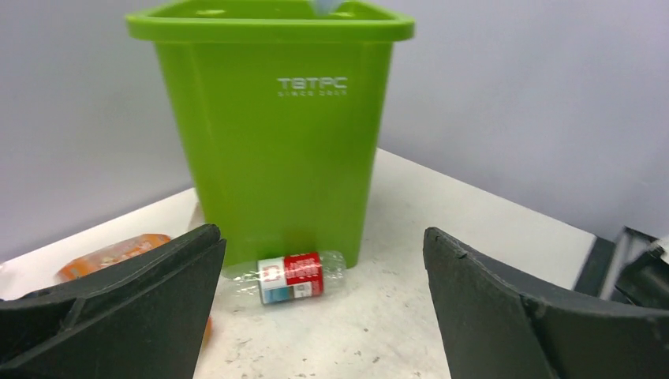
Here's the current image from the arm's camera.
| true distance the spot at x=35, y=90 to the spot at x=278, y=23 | 0.430 m. |
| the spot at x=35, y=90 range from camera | 0.504 m. |
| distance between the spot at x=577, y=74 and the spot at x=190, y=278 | 0.760 m. |
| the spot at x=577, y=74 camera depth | 0.627 m. |
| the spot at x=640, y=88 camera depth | 0.576 m. |
